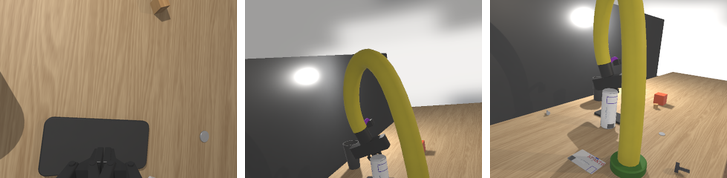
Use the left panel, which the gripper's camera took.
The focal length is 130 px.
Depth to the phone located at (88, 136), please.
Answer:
Approximately 18.1 centimeters
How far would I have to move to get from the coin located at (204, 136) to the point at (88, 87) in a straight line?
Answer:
Approximately 23.4 centimeters
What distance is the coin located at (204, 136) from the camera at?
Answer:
Approximately 25.4 centimeters
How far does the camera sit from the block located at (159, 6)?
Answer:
Approximately 21.4 centimeters
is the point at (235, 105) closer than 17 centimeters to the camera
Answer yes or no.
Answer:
No
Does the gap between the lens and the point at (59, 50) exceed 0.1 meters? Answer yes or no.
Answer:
Yes
